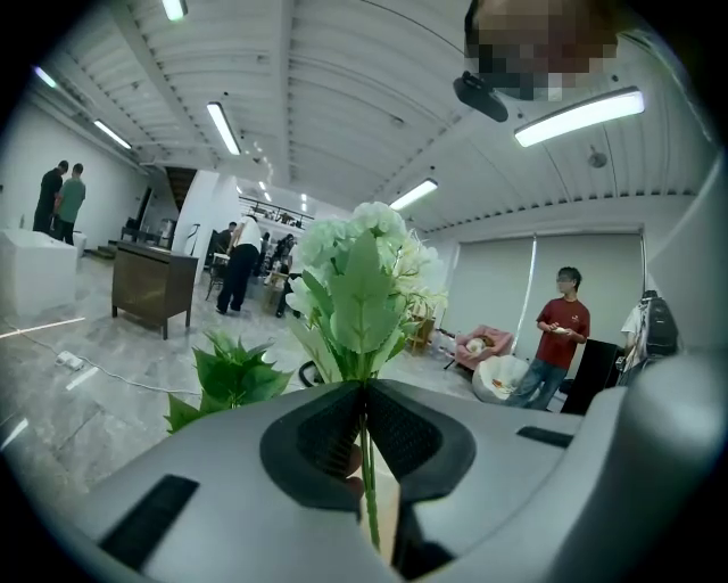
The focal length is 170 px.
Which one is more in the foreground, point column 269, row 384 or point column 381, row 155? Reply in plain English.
Point column 269, row 384 is closer.
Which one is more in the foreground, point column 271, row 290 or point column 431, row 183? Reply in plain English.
Point column 431, row 183 is closer.
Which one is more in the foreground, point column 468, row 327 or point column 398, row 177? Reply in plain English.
Point column 398, row 177 is closer.
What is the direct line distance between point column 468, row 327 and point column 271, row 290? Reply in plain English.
That's roughly 393 cm.
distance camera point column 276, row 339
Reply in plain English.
About 191 cm from the camera.
